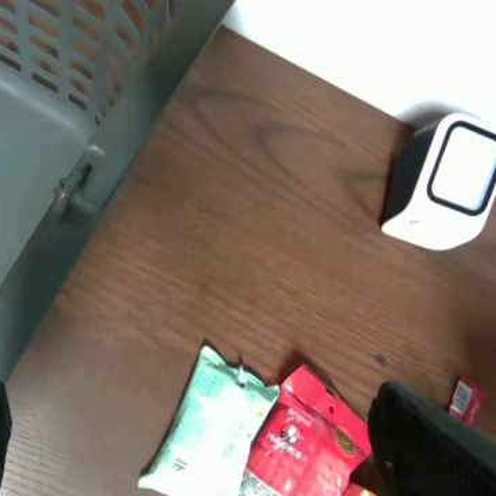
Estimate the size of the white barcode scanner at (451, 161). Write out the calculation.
Real size ~ 13.8 cm
Opposite edges: (422, 245), (467, 116)
Apparent size = sqrt((467 - 422)**2 + (245 - 116)**2) = 137 px
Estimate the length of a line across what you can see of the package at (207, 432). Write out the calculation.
Real size ~ 7.1 cm
Opposite edges: (175, 417), (248, 452)
Apparent size = sqrt((248 - 175)**2 + (452 - 417)**2) = 81 px
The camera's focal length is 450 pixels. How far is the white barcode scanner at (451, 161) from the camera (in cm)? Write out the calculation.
Distance from the camera = focal length * real size / apparent size = 450 * 13.8 / 137 = 45.3 cm
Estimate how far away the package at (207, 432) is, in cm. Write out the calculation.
Distance from the camera = focal length * real size / apparent size = 450 * 7.1 / 81 = 39.4 cm
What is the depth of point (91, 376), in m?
0.401
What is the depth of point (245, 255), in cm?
45.6
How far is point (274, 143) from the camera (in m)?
0.487
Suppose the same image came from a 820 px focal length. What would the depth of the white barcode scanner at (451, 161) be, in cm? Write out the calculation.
Distance from the camera = focal length * real size / apparent size = 820 * 13.8 / 137 = 82.6 cm
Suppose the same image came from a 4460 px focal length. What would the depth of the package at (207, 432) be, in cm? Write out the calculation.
Distance from the camera = focal length * real size / apparent size = 4460 * 7.1 / 81 = 390.9 cm
